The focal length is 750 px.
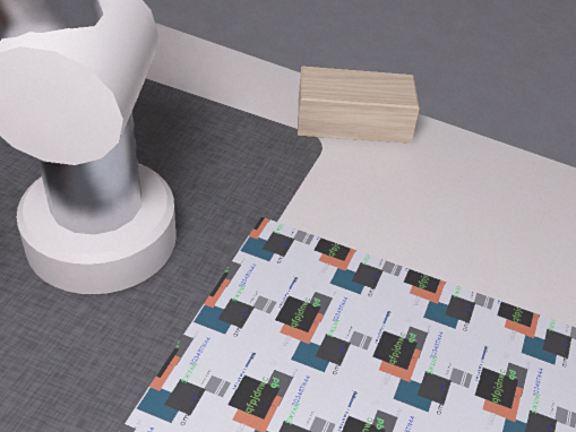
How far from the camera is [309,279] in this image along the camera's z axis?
1.543 feet

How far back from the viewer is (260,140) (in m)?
0.562

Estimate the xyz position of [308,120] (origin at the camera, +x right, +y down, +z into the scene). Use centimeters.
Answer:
(1.5, -7.1, 55.7)

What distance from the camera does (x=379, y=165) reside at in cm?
55.3

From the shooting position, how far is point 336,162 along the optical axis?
21.74 inches

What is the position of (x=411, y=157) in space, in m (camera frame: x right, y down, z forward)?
(0.093, -0.044, 0.561)

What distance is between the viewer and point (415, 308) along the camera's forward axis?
45.9 cm

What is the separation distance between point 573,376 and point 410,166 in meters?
0.196

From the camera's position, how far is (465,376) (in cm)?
42.6

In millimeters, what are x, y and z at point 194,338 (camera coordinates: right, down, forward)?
(-53, 70, 435)

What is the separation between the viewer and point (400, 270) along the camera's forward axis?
48.0 centimetres

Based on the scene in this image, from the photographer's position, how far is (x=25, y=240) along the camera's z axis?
0.440m

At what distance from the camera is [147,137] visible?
21.90 inches
